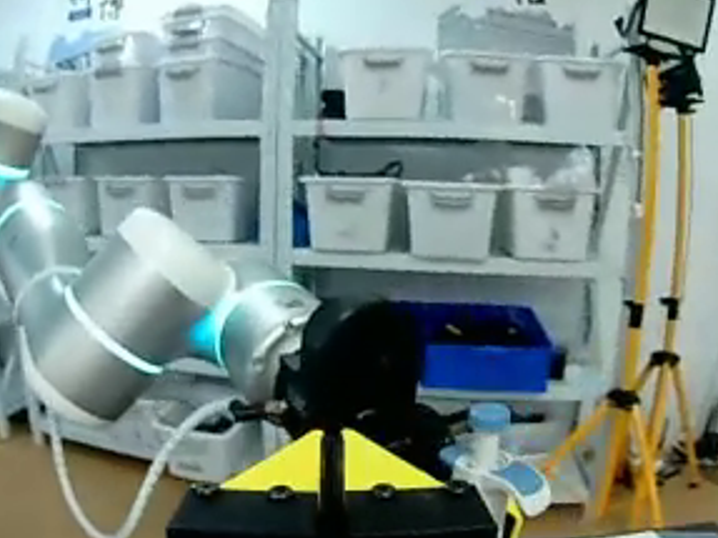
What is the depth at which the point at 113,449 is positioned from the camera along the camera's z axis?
1.960m

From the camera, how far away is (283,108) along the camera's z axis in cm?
163.9

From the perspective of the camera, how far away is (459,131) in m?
1.569

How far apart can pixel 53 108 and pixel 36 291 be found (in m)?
1.807

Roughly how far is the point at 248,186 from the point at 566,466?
1623mm

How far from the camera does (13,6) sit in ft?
7.467

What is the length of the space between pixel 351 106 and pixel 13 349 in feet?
6.575

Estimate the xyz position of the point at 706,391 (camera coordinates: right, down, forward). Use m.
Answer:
(1.651, 0.597, 2.065)

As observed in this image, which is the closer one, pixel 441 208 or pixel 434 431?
pixel 434 431

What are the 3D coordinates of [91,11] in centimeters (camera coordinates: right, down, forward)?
(-136.7, -131.4, 222.4)

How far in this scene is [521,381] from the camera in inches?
63.41

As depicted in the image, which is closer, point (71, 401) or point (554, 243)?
point (71, 401)

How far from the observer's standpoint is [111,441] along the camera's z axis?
195.9 centimetres

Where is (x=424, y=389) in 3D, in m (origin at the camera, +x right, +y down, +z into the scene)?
(0.211, 0.388, 1.672)

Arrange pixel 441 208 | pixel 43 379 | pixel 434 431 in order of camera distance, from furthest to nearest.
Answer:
1. pixel 441 208
2. pixel 43 379
3. pixel 434 431

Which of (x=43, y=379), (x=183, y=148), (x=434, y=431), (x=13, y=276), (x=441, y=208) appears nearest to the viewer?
(x=434, y=431)

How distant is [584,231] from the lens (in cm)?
153.0

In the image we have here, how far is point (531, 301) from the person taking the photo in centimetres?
214.6

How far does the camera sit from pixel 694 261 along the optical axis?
200.7 cm

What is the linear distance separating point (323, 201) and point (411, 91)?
1.447 feet

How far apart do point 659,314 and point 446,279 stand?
0.967 meters

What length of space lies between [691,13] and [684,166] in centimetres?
56.4
